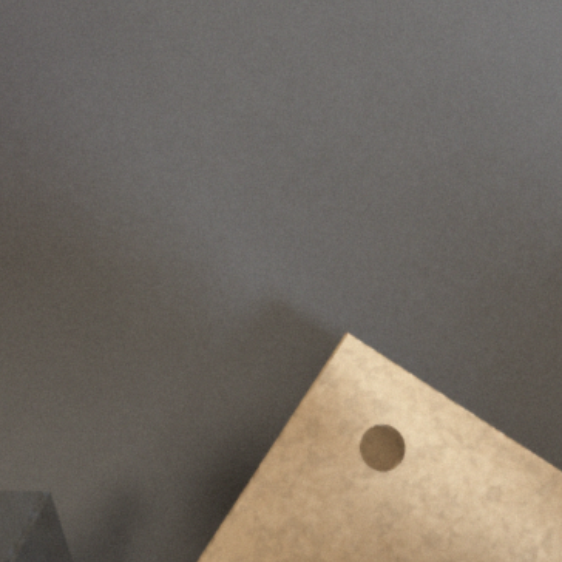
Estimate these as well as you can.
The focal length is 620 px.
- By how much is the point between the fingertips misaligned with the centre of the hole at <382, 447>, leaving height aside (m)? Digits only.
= 0.02
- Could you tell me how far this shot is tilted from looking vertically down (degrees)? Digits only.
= 18
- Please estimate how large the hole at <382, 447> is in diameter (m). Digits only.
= 0.01
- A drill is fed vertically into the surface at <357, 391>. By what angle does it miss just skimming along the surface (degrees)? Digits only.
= 90
